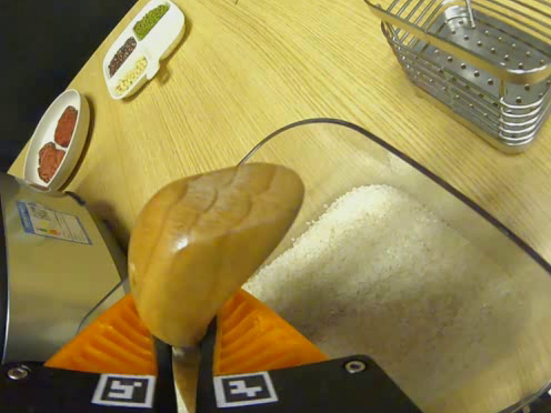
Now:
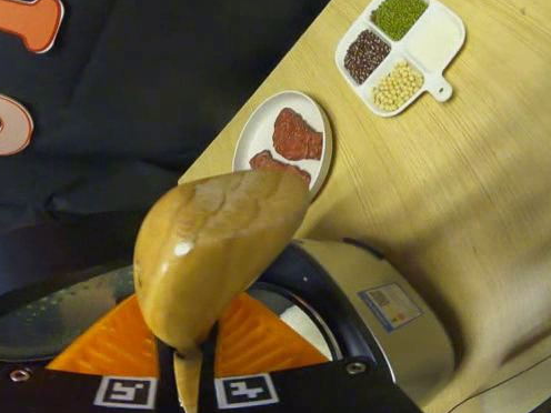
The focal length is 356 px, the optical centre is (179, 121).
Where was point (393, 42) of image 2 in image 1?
[139, 42]
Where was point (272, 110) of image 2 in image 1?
[61, 108]
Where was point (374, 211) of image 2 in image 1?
[106, 178]
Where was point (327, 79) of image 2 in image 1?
[96, 78]
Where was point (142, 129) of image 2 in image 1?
out of view
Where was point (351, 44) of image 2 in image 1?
[118, 49]
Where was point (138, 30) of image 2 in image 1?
out of view
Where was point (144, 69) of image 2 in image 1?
out of view
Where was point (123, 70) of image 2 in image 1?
out of view
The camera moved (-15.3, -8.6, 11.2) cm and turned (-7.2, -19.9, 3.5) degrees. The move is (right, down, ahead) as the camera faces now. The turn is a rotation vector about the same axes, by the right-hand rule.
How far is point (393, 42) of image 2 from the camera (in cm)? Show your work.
Match in image 1: (139, 42)
Lens distortion: too large to triangulate
Estimated depth ~ 36.3 cm
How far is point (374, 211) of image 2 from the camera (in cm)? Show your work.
Match in image 1: (106, 178)
Lens distortion: too large to triangulate
Estimated depth ~ 34.4 cm
